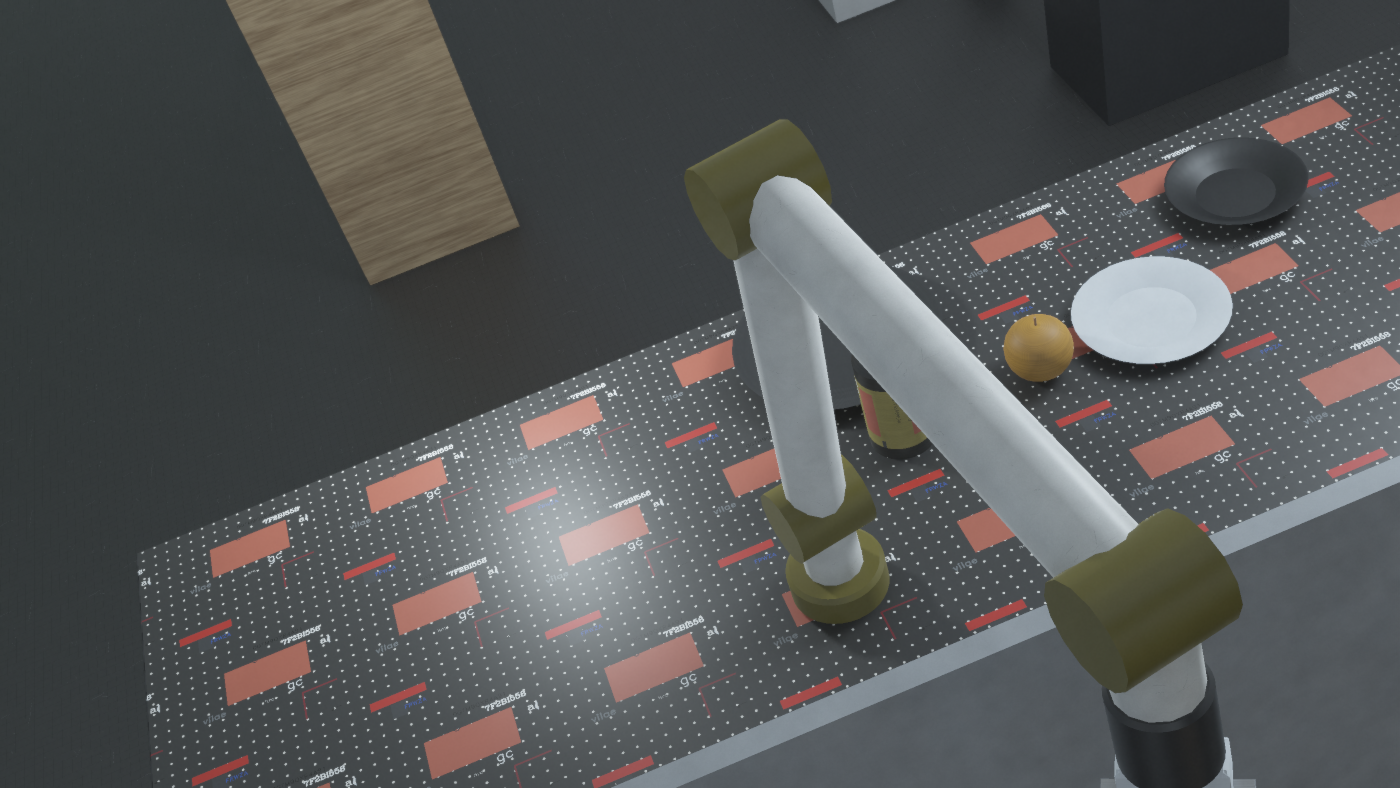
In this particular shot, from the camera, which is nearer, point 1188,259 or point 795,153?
point 795,153

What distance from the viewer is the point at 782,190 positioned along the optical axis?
3.447ft

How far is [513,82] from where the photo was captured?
3830 millimetres

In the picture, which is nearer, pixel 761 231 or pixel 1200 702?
pixel 1200 702

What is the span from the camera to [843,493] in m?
1.362

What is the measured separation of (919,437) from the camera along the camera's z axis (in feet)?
5.076

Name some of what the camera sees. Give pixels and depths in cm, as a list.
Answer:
- plate [1236, 181]: 172.2 cm

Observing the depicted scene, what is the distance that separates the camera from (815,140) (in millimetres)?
3385

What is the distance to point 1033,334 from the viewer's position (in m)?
1.554

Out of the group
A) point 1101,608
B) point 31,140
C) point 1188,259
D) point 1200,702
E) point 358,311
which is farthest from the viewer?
point 31,140

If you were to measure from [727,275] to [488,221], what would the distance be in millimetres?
567

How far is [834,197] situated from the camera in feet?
10.616

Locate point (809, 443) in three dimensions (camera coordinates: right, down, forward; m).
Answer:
(0.087, 0.039, 1.278)

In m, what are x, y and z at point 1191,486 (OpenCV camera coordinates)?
(0.444, 0.084, 1.457)

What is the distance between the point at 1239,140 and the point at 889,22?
77.76 inches

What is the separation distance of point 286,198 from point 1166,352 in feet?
8.525

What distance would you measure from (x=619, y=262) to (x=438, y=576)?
5.627 feet

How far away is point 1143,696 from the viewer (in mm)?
866
